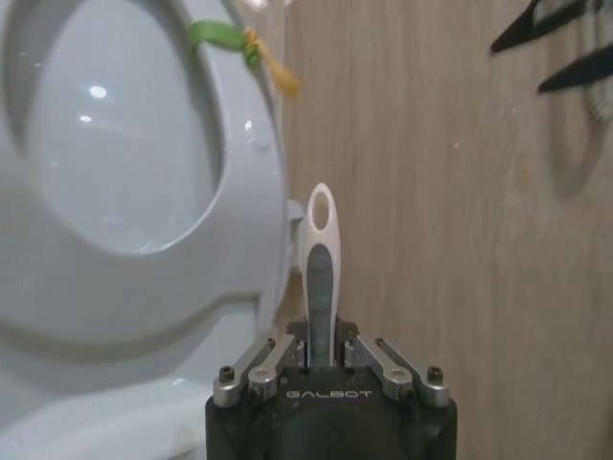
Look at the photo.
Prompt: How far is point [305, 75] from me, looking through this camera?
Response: 0.908 metres

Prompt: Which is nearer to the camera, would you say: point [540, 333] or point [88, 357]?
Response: point [88, 357]

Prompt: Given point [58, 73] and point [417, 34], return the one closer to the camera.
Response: point [58, 73]

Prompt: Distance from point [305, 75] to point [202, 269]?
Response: 0.683 metres

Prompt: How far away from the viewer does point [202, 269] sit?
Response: 0.352 metres

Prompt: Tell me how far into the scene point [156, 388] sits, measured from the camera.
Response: 0.341 metres

